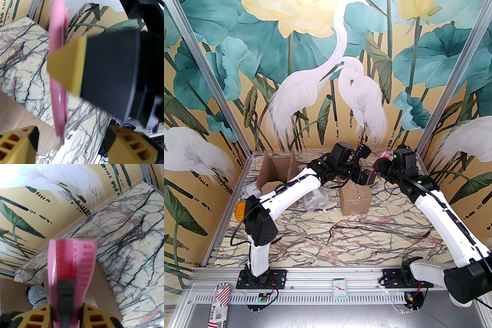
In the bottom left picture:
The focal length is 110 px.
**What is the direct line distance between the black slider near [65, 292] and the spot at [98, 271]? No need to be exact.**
11 inches

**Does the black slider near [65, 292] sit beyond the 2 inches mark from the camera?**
yes

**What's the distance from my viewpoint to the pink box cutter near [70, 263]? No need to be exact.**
3 inches

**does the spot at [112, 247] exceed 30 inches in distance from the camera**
no

